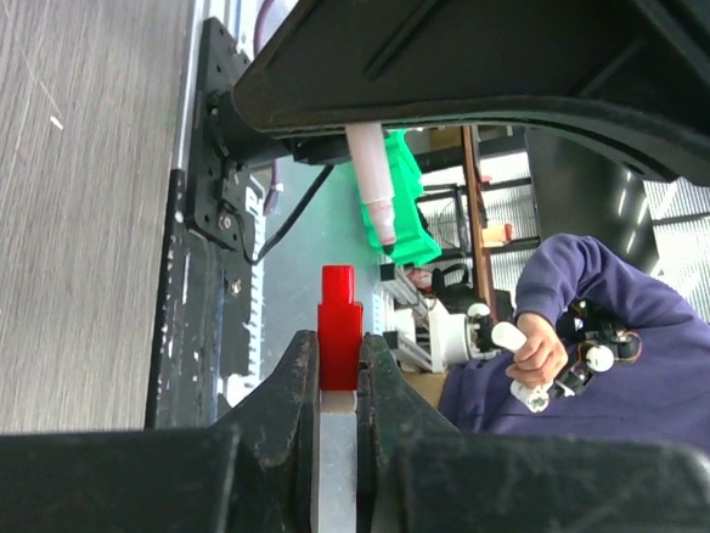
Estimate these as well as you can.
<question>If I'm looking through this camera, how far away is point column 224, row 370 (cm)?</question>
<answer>around 40.6 centimetres</answer>
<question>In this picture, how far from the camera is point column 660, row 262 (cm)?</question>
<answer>around 339.2 centimetres</answer>
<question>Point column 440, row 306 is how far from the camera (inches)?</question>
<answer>around 43.8 inches</answer>
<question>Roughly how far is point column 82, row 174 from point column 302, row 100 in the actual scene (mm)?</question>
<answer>around 225 millimetres</answer>
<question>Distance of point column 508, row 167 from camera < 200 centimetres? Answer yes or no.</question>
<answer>no</answer>
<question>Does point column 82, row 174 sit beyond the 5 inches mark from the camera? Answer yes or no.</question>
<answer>yes</answer>
